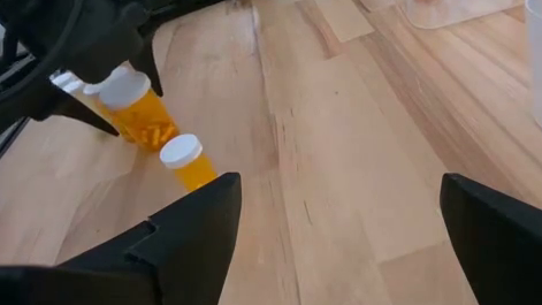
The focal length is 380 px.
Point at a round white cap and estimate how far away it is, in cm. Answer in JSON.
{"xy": [181, 151], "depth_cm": 24.0}
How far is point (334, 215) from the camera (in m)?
0.242
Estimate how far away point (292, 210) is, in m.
0.255
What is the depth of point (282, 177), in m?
0.282
